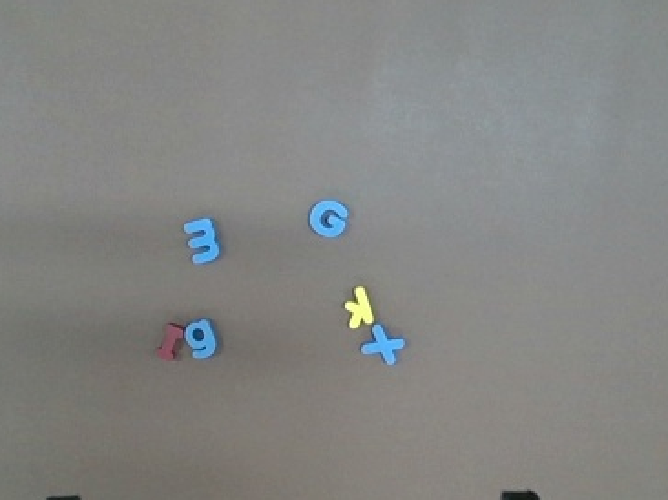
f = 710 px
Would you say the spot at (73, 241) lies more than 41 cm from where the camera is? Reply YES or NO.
YES
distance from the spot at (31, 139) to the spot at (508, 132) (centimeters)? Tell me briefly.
Estimated: 41.0 cm.
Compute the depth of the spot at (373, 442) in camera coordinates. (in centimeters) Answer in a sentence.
That's 63.4 cm.
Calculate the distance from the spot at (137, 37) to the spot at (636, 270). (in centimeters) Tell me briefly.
Best guess: 47.3 cm.
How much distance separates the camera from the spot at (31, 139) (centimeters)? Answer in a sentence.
I'd say 61.1 cm.
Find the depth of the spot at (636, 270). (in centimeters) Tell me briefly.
Somewhere near 61.0 cm.
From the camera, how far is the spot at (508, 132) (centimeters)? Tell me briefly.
Around 60.0 cm.
